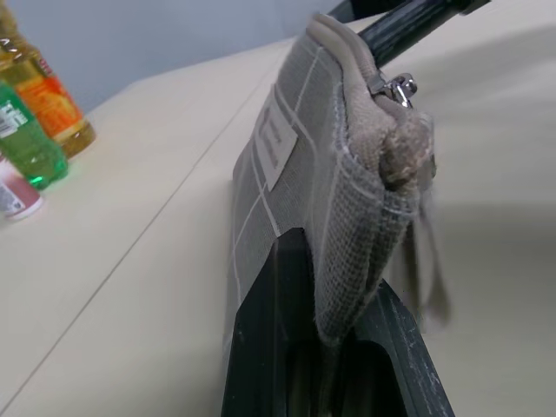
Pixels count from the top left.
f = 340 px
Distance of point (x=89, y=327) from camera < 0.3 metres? yes
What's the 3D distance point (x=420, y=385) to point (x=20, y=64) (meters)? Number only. 0.527
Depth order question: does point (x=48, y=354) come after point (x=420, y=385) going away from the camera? yes
